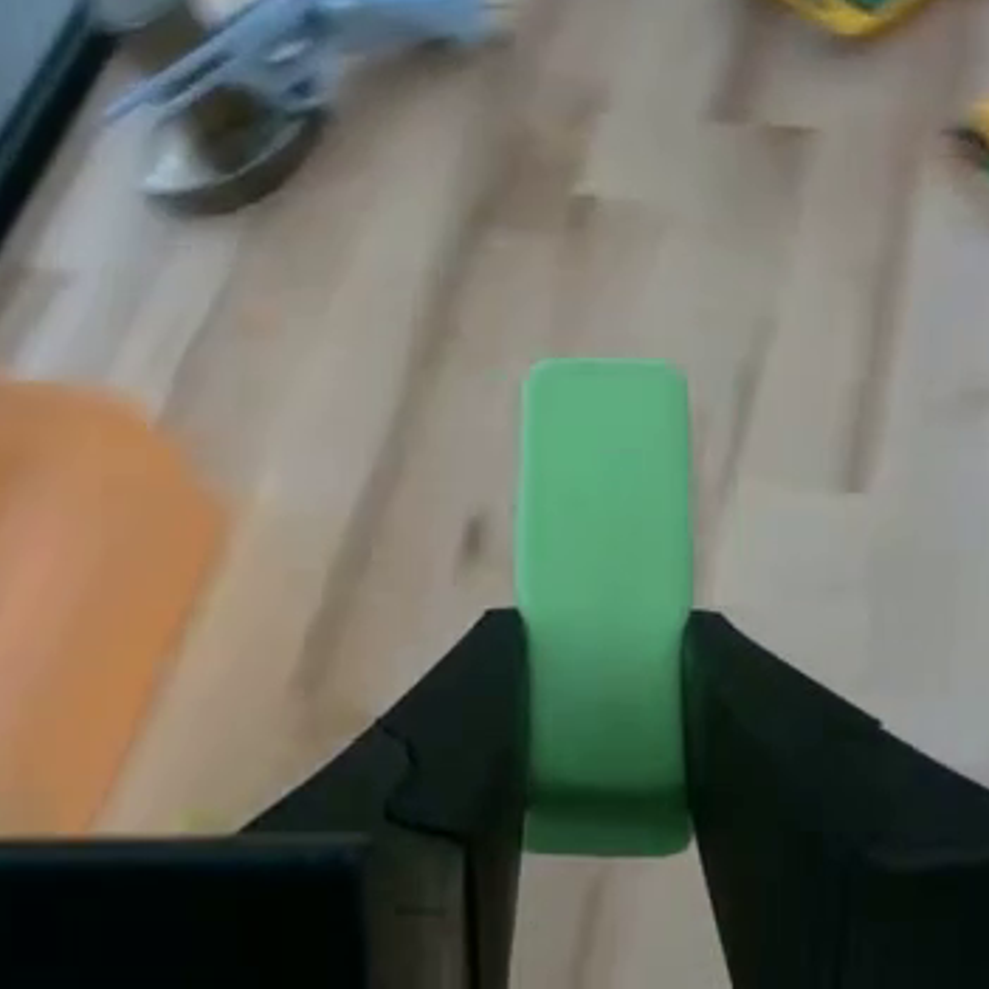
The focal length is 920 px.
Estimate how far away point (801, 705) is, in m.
0.080
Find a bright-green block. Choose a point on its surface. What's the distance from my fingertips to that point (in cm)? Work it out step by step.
Where the fingertips would meet: at (599, 649), depth ≈ 11.0 cm
Bright-green block: at (604, 564), depth ≈ 10.8 cm
Forward = object depth - fingertip depth = 10.8 - 11.0 = -0.2 cm
Right of the fingertips ≈ 0.0 cm
Down from the fingertips ≈ -1.0 cm
Distance = sqrt(forward^2 + right^2 + down^2) = sqrt((-0.2)^2 + 0.0^2 + (-1.0)^2) = 1.0 cm
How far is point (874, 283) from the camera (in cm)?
33.7
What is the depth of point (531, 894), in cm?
28.1
